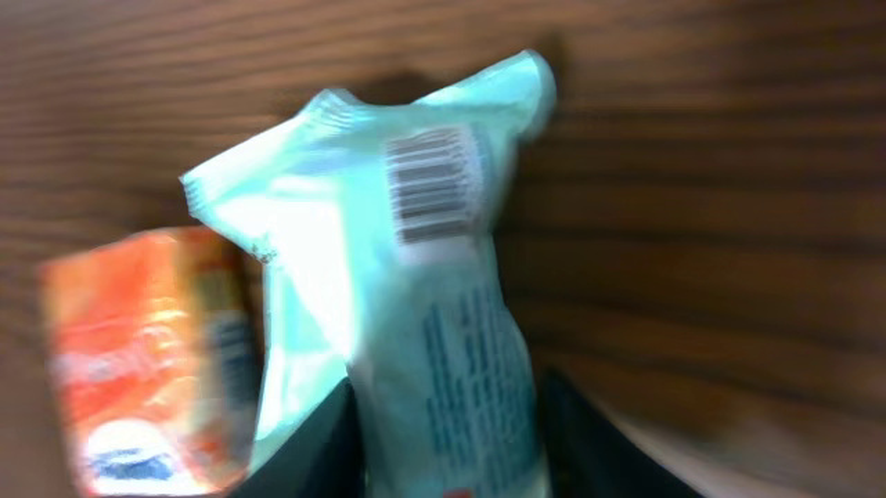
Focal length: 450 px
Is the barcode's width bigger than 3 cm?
nope
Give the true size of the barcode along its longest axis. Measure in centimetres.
2.1
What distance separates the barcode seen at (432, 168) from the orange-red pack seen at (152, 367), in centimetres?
9.1
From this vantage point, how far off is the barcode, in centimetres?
7.9
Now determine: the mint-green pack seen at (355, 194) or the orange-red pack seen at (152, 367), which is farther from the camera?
orange-red pack
